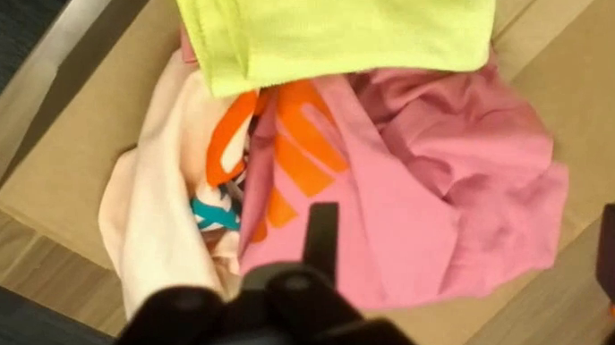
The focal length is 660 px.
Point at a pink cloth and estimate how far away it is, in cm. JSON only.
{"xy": [411, 145], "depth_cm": 35.6}
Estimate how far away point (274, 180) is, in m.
0.357
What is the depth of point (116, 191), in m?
0.403
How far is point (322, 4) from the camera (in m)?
0.286
